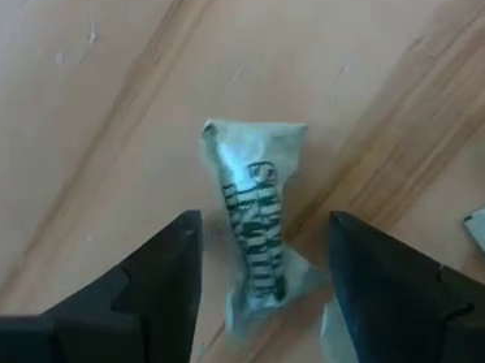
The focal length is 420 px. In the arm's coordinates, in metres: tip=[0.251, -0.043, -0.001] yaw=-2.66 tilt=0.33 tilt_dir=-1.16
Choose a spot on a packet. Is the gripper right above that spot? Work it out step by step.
Packet: at (249, 150)
Where the gripper would land: (267, 229)
Error right in the image: about -0.005 m
Error up in the image: about 0.021 m
Image right, in the arm's axes = (cos(yaw), sin(yaw)) = (cos(-2.66), sin(-2.66)) = (-0.886, -0.463)
Image up, in the arm's axes = (-sin(yaw), cos(yaw)) = (0.463, -0.886)
Move = error right * image right + error up * image up = -0.005 * (-0.886, -0.463) + 0.021 * (0.463, -0.886) = (0.014, -0.016) m
New position = tip + move = (0.251, -0.043) + (0.014, -0.016) = (0.265, -0.059) m
Distance to move = sqrt(0.014^2 + (-0.016)^2) = 0.021 m
Lined up (within 0.02 m)? 0.021 >= 0.02, so no
